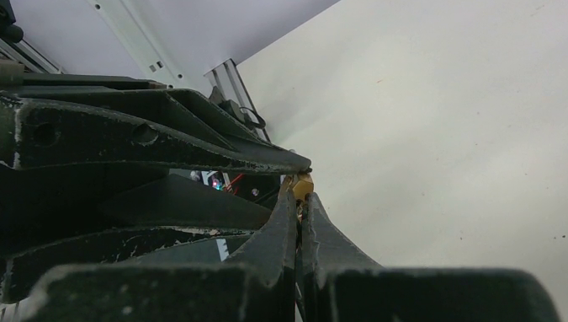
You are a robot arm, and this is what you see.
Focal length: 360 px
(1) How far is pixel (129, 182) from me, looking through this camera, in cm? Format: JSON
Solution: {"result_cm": 18.0}
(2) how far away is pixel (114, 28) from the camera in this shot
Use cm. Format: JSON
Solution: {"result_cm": 42.6}
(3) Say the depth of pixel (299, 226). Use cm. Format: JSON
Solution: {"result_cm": 10.9}
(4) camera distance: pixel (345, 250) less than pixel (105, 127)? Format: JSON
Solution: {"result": true}
